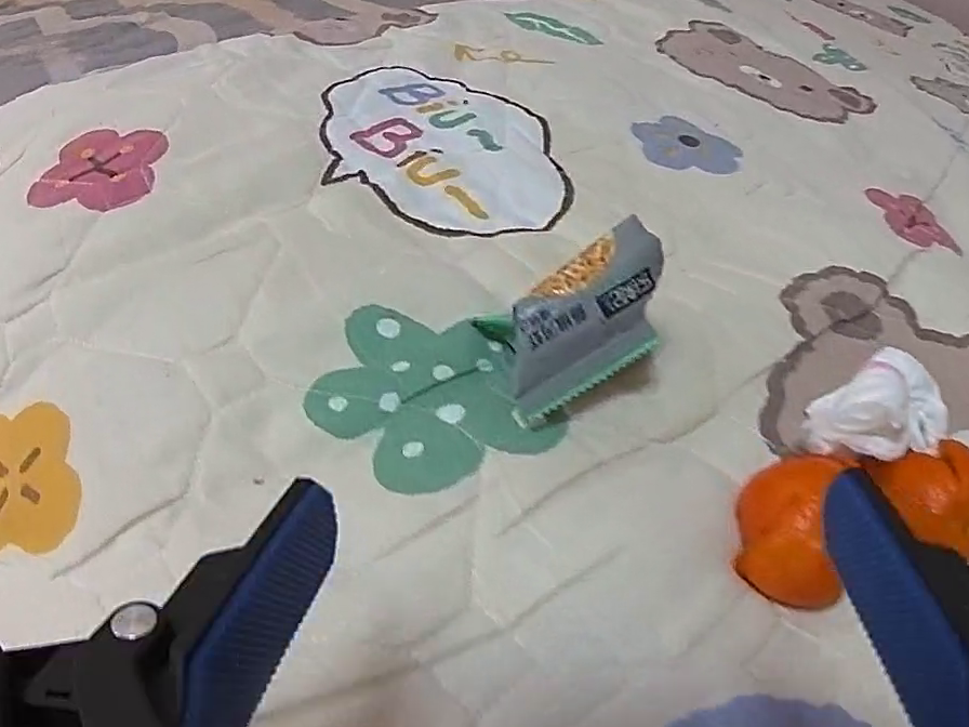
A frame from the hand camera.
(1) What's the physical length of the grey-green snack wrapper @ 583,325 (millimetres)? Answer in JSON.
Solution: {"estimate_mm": 72}
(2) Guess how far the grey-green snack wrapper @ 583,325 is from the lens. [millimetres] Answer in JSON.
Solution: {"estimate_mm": 234}
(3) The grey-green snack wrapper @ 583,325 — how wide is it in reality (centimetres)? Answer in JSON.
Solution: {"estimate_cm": 4.2}
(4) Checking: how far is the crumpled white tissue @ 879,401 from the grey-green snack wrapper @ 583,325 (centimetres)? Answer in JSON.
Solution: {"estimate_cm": 11.6}
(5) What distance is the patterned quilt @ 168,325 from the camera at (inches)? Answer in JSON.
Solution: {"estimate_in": 8.8}
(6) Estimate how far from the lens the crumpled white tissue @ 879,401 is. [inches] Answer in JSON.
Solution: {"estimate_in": 9.1}
